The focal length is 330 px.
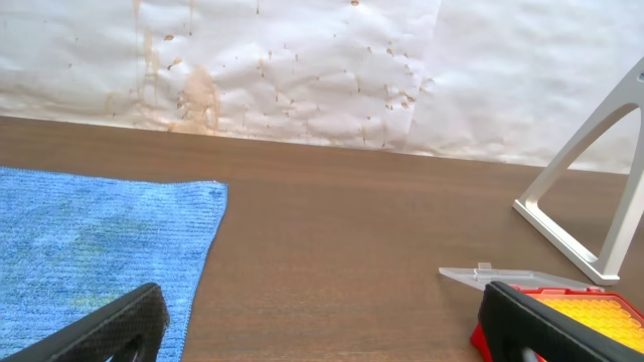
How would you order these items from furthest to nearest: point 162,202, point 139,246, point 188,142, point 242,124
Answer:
point 242,124, point 188,142, point 162,202, point 139,246

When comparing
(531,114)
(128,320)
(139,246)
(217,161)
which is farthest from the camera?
(531,114)

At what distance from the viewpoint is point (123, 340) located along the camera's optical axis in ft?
0.266

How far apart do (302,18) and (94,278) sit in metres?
0.461

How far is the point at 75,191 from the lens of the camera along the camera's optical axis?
1.291 feet

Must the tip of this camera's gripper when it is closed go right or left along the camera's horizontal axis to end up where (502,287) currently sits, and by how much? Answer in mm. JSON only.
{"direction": "right", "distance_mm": 50}

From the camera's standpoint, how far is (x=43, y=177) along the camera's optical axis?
1.334ft

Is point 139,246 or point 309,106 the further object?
point 309,106

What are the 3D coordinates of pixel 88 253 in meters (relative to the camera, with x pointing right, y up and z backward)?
(-0.218, -0.069, -0.311)

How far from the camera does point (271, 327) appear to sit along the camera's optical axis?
27.6 centimetres

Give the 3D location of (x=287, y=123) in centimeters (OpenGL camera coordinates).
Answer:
(-5.1, 11.0, -60.7)

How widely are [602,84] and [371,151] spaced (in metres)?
0.472

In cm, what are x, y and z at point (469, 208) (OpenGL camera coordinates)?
(23.7, -4.0, -49.8)

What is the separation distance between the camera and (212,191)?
0.428 meters

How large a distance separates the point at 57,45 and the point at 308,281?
542 mm

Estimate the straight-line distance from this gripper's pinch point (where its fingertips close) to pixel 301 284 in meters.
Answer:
0.236

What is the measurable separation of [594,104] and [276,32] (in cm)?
64.4

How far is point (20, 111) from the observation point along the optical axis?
21.72 inches

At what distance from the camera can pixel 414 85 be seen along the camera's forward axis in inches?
23.49

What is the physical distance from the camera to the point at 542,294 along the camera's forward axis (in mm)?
281

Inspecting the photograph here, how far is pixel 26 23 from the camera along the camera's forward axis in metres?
0.494

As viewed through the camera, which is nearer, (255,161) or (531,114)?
(255,161)

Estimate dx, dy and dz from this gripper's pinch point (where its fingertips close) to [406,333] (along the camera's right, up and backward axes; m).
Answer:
(0.081, -0.099, -0.194)

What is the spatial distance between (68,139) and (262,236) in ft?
1.235

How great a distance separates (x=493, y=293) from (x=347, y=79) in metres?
0.537

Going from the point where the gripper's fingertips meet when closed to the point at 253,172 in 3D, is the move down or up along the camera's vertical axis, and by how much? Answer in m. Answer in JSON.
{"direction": "up", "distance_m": 0.051}
